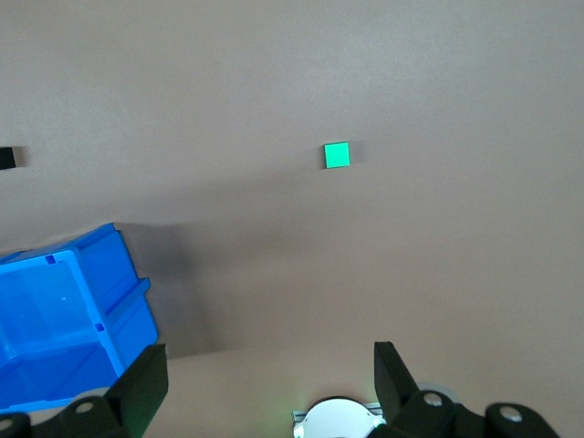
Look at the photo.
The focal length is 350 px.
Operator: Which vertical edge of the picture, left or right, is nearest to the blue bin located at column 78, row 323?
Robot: left
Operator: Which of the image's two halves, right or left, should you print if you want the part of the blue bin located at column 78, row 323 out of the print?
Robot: right
